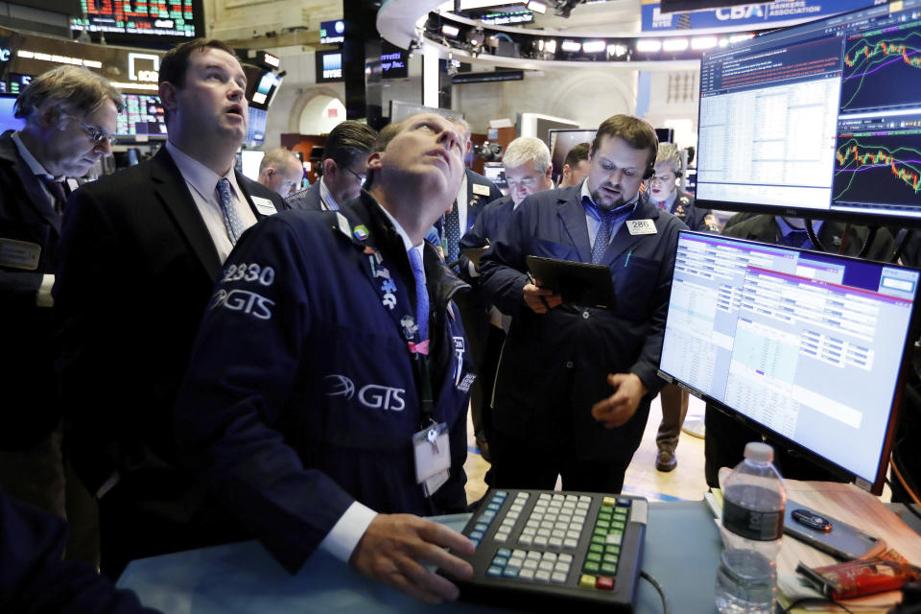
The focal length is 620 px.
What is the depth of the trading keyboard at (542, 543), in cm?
94.6
